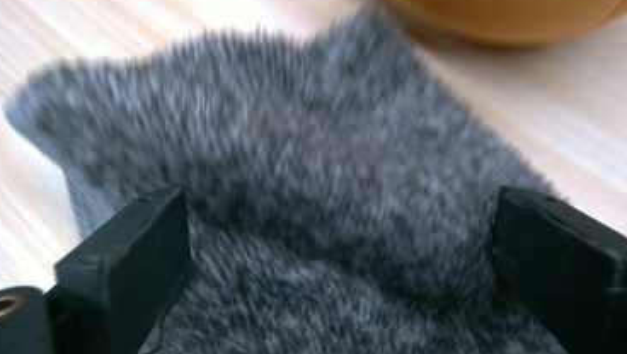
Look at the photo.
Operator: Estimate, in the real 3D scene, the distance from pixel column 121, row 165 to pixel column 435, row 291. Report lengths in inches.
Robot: 3.5 in
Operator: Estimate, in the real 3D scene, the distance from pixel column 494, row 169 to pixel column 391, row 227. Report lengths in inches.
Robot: 1.4 in
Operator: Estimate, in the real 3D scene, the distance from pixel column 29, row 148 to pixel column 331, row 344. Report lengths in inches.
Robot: 5.1 in
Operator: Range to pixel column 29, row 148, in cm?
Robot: I'd say 13.5 cm.
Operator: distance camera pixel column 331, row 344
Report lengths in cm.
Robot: About 8.9 cm.
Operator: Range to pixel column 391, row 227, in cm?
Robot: 9.7 cm, roughly.
